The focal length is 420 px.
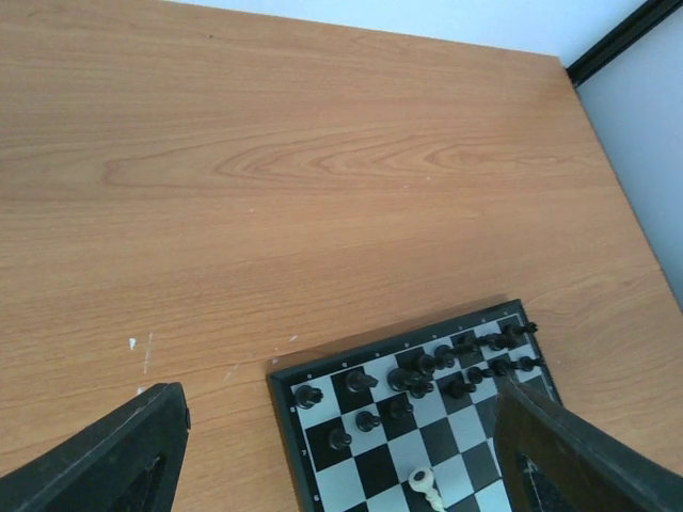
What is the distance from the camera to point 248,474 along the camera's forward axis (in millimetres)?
301

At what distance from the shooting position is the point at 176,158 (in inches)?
14.39

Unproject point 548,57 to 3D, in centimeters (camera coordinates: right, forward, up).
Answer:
(34.6, 67.9, 33.1)

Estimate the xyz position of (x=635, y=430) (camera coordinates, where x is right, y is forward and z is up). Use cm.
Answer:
(33.5, 46.4, -19.4)

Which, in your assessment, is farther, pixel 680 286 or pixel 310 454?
pixel 680 286

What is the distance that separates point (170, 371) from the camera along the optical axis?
12.02 inches

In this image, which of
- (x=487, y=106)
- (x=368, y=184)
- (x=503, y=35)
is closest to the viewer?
(x=368, y=184)

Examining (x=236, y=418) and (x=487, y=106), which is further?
(x=487, y=106)

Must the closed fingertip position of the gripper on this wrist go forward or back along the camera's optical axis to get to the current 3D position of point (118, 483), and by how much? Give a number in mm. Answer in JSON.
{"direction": "back", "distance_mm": 27}

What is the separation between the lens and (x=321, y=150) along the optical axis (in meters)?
0.430

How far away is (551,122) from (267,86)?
1.415 feet

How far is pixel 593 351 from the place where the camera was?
48.2 centimetres

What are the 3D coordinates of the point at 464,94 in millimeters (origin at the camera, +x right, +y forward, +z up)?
(170, 556, 219)

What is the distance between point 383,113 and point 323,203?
152 mm

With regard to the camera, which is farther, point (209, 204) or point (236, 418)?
point (209, 204)

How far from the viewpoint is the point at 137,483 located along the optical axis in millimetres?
78

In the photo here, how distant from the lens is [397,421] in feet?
1.122

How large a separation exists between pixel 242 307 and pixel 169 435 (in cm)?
26.0

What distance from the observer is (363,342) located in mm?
373

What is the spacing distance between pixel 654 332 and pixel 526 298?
21.7 cm

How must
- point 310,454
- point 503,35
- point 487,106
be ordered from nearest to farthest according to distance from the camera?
point 310,454 < point 487,106 < point 503,35

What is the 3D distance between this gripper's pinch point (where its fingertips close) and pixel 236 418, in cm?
24.5

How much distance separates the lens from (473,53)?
1.961ft

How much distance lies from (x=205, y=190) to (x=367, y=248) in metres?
0.160

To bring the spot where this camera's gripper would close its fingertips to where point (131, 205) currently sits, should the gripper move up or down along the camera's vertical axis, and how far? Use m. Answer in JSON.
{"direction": "up", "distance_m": 0.077}

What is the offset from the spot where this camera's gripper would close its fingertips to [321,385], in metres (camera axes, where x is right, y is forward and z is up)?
(-0.013, 0.233, -0.066)

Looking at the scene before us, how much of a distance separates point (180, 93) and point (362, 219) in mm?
210
